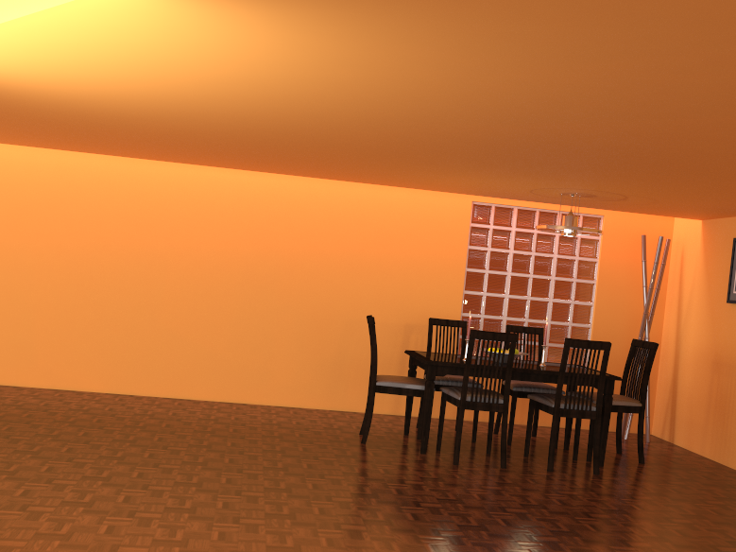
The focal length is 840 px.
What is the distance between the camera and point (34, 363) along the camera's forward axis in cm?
614

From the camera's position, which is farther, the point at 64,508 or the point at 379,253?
the point at 379,253

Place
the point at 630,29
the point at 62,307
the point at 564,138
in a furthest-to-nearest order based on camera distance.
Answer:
the point at 62,307
the point at 564,138
the point at 630,29

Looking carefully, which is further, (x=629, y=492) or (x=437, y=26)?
(x=629, y=492)

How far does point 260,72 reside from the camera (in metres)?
2.92

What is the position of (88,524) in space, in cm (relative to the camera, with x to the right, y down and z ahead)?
(-107, 95, 317)

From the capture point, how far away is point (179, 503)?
11.7ft

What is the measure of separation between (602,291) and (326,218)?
228 cm

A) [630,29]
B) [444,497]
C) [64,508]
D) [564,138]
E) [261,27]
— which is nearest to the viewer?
[630,29]

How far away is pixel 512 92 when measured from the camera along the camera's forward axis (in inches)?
113

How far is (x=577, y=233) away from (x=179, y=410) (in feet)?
9.78

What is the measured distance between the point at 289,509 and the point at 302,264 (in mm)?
2986

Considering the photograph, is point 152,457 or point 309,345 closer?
point 152,457

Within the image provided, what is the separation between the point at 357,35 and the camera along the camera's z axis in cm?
237

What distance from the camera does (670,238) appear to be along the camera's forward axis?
6.79 m

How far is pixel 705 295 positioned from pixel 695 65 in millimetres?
4219

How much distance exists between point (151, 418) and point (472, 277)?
8.81ft

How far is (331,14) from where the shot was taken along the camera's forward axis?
221 cm

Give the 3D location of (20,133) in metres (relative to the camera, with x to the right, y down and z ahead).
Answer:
(-2.12, -0.87, 5.10)

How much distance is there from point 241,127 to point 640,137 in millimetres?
1853

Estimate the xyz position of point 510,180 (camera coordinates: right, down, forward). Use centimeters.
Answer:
(86, -58, 511)

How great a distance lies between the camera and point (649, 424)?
252 inches

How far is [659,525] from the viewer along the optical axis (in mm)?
3990
